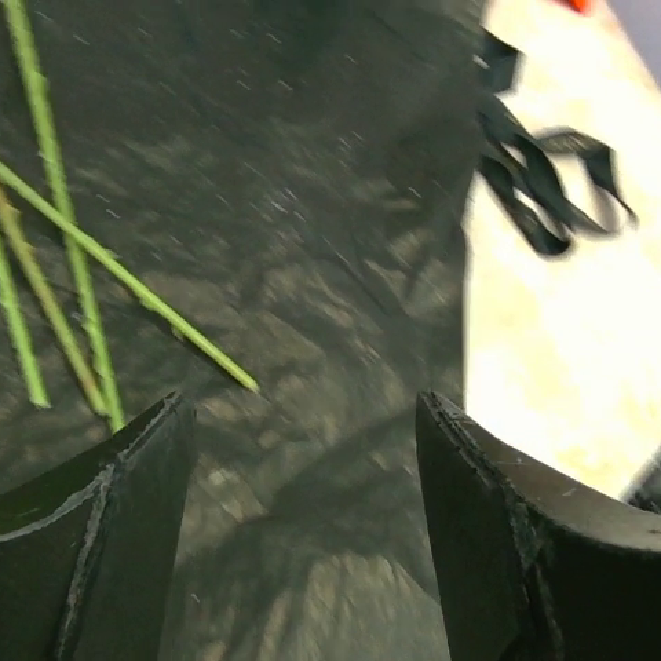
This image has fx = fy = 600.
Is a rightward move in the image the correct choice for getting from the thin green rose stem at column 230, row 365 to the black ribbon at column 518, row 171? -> Yes
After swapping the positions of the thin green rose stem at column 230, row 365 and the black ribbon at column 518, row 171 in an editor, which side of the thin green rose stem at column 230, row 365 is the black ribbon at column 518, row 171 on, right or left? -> Left
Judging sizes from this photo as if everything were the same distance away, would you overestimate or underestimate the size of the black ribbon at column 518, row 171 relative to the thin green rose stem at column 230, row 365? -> Underestimate
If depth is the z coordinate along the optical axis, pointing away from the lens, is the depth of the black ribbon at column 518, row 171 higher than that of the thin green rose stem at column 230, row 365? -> Yes
